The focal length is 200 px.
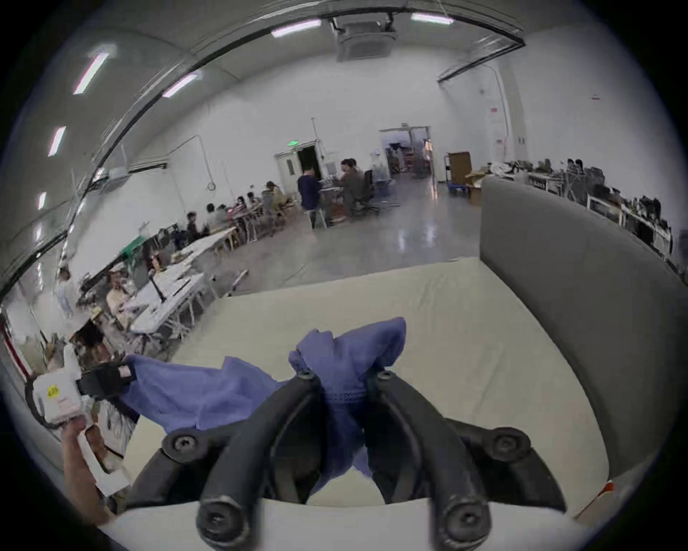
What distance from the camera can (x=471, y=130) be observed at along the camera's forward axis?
4.847 meters

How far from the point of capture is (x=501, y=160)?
4753 millimetres

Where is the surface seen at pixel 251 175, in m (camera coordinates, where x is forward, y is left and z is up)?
(5.946, 3.152, 3.424)

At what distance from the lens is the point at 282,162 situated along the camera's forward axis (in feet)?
19.057

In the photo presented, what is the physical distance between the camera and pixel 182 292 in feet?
3.620

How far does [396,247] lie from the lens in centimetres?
269.7

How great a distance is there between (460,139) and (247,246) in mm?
7343

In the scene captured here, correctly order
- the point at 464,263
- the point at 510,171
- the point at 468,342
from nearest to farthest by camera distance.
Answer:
1. the point at 468,342
2. the point at 464,263
3. the point at 510,171

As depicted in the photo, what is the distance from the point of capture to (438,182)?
6020 mm

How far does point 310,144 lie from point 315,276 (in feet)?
17.042

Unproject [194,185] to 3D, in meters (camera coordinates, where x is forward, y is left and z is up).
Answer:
(5.933, 5.747, 3.457)

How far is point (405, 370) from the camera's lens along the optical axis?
0.652m

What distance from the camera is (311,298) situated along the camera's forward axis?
3.843 ft

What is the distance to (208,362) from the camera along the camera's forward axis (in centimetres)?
85.7

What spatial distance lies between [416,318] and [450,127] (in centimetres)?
724.4

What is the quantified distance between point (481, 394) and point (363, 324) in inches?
22.27

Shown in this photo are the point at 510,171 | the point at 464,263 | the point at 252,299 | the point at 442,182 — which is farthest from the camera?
the point at 442,182

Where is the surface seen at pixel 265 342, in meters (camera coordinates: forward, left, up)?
(0.931, 0.390, -0.328)

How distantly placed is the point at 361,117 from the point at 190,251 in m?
5.965

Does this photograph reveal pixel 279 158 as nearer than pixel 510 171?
No

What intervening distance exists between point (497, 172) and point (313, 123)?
5318 millimetres

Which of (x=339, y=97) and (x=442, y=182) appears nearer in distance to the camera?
(x=339, y=97)

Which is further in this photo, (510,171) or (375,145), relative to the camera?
(375,145)
